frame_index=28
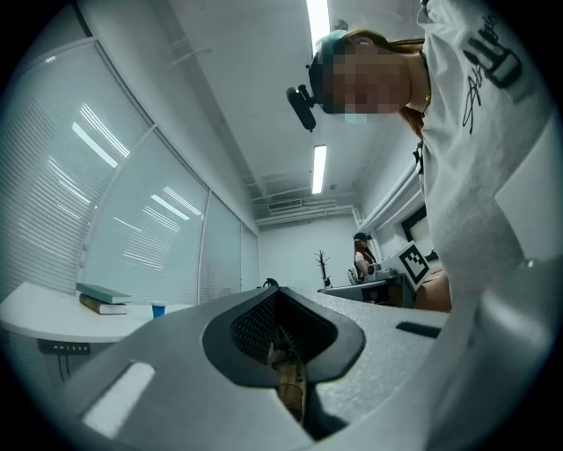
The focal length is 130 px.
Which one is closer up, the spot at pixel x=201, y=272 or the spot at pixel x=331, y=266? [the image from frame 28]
the spot at pixel x=201, y=272
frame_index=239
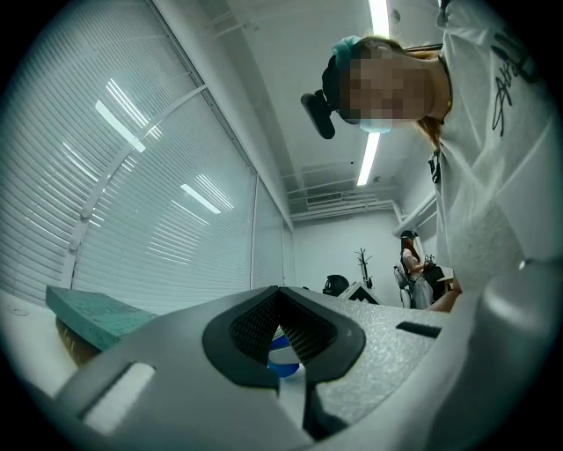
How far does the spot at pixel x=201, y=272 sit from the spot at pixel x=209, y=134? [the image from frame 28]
7.0 ft
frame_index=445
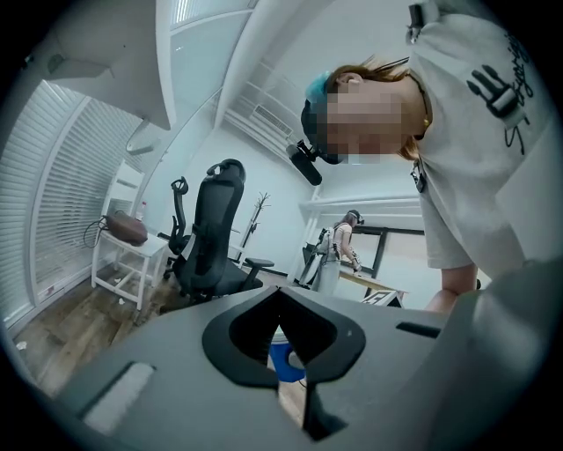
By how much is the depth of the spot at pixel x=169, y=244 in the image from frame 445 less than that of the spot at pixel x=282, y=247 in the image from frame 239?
3.9 ft
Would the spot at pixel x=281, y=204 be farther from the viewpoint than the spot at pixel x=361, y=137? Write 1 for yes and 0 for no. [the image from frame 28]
1
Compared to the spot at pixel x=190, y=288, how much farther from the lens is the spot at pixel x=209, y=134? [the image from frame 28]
2.4 ft
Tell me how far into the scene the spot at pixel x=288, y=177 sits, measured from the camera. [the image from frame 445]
11.4 ft
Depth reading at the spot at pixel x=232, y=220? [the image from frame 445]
2.1 ft
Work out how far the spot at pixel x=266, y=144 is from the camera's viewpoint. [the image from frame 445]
9.2 ft
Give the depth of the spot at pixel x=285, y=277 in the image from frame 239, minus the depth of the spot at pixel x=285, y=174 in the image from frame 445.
-4.2 ft
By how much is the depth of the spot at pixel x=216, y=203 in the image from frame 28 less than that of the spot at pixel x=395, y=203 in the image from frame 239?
3.1 ft
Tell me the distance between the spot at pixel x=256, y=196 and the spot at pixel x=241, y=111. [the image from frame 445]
6.7 ft
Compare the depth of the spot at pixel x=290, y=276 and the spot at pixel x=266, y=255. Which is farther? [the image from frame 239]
the spot at pixel x=290, y=276
